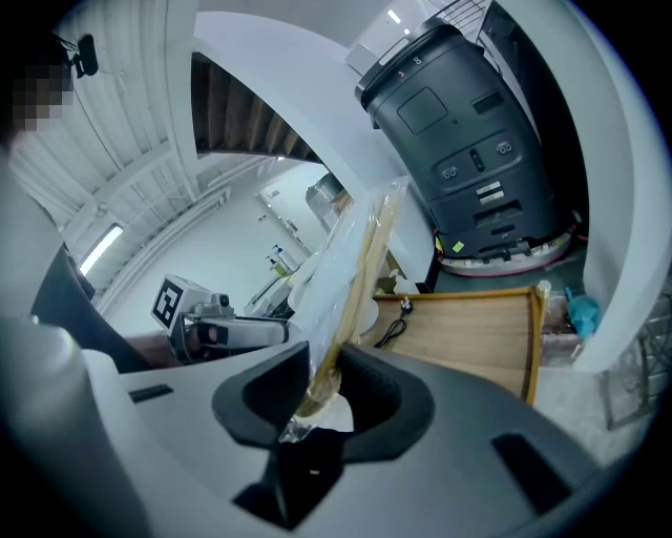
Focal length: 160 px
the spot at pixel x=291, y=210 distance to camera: 131.9 inches
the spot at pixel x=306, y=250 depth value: 132.7 inches
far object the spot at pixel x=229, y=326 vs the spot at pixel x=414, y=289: The spot at pixel x=414, y=289
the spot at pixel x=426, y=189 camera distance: 23.3 inches
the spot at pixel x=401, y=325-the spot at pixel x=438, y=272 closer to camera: The spot at pixel x=401, y=325
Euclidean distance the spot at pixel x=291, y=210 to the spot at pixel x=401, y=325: 135.9 inches
